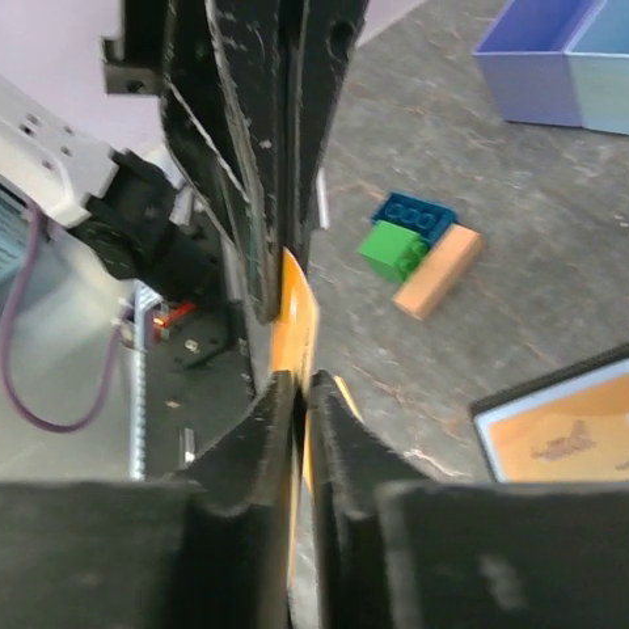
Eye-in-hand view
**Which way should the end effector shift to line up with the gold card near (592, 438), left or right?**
right

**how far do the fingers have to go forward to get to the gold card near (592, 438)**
about 6.0 cm

